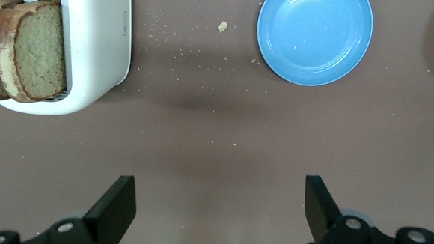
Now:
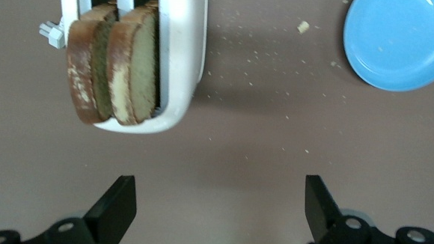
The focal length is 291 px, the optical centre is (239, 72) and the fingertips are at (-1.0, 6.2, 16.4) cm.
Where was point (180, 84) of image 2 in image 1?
[83, 70]
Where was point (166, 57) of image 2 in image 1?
[69, 44]
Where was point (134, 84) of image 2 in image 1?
[26, 63]
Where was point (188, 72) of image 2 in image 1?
[90, 59]
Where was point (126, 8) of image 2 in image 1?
[30, 0]
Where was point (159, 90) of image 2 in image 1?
[66, 76]
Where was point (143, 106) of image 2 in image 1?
[40, 85]
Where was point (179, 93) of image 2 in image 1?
[82, 77]
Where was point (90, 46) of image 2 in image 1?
out of view
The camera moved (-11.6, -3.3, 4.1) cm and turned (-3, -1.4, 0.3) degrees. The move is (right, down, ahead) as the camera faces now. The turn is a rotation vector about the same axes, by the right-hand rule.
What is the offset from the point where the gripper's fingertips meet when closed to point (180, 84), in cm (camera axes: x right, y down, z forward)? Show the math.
In image 1: (83, 70)
Lens distortion: small
Corrected for the turn = (83, 70) rotated by (3, 1.4, -0.3) degrees = (92, 56)
Shift in x = 92 - 180 = -88 px
Pixels from centre = 92 - 239 = -147 px
Depth = (focal length × move right - pixels from centre × move ahead) / shift = (291 × (-11.6) - (-147) × 4.1) / (-88) = (-3375.6 - (-602.7)) / (-88) = -2772.9 / (-88) = 31.5 cm
Right of the camera = (x - centre x) × depth / focal length = (180 - 239) × 31.5 / 291 = -6.4 cm
Down from the camera = (y - centre y) × depth / focal length = (84 - 72) × 31.5 / 291 = 1.3 cm
Offset = (right, down, depth) - fingertips = (-6.4, 1.3, 31.5) - (-1.0, 6.2, 16.4) = (-5.4, -4.9, 15.1) cm
Between the fingers? no
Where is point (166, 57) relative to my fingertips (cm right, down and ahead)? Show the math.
In image 1: (69, 44)
Lens distortion: small
Corrected for the turn = (69, 44) rotated by (3, 1.4, -0.3) degrees = (77, 30)
Shift in x = 77 - 166 = -89 px
Pixels from centre = 77 - 239 = -162 px
Depth = (focal length × move right - pixels from centre × move ahead) / shift = (291 × (-11.6) - (-162) × 4.1) / (-89) = (-3375.6 - (-664.2)) / (-89) = -2711.4 / (-89) = 30.5 cm
Right of the camera = (x - centre x) × depth / focal length = (166 - 239) × 30.5 / 291 = -7.7 cm
Down from the camera = (y - centre y) × depth / focal length = (57 - 72) × 30.5 / 291 = -1.6 cm
Offset = (right, down, depth) - fingertips = (-7.7, -1.6, 30.5) - (-1.0, 6.2, 16.4) = (-6.7, -7.8, 14.1) cm
Between the fingers? no
